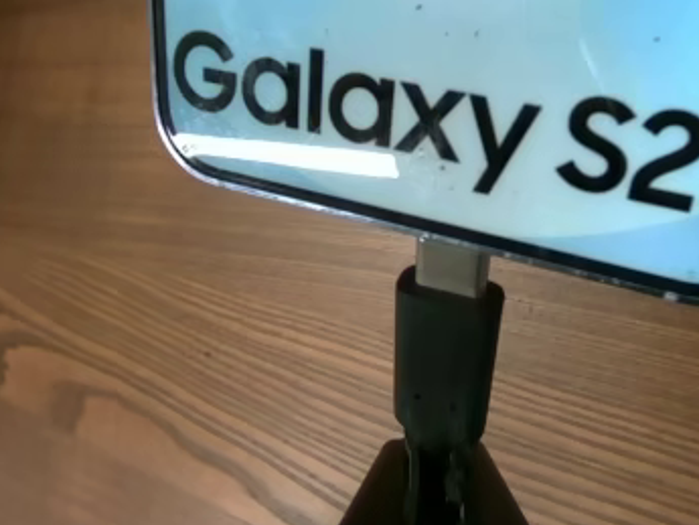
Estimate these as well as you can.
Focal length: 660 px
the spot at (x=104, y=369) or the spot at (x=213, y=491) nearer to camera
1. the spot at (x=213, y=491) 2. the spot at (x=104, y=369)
1

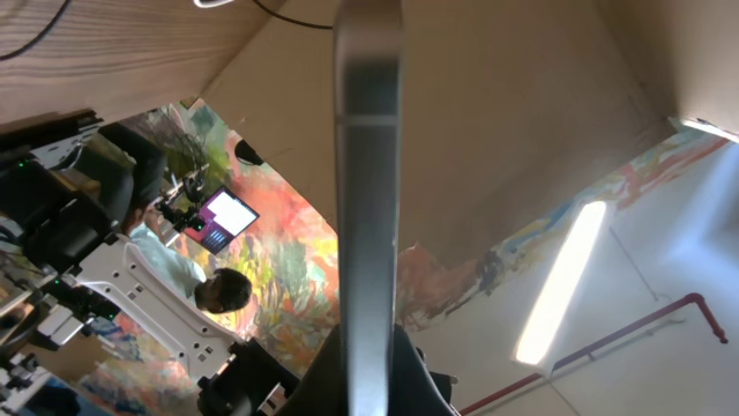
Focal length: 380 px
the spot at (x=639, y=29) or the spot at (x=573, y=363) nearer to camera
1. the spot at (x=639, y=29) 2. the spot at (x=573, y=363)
1

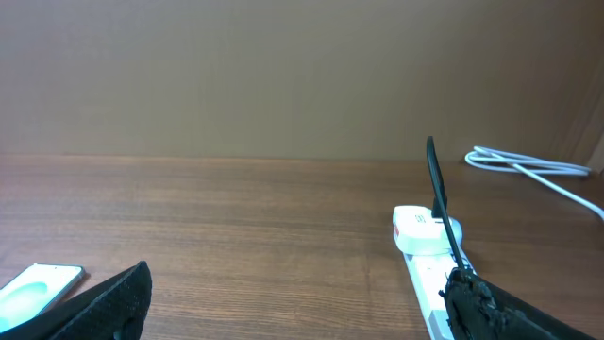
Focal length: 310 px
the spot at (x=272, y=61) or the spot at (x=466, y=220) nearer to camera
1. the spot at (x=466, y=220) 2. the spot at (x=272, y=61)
1

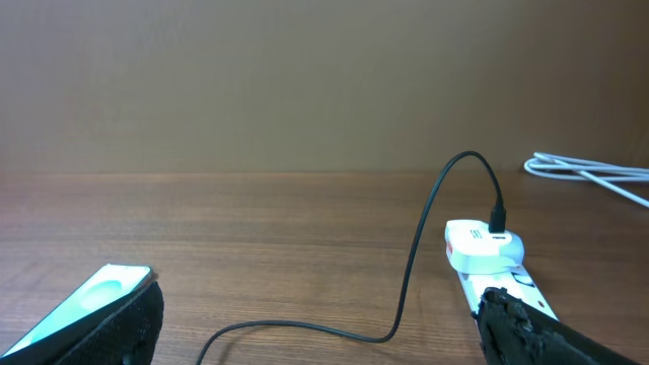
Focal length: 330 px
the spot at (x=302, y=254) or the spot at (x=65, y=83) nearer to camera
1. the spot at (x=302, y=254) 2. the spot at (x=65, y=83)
1

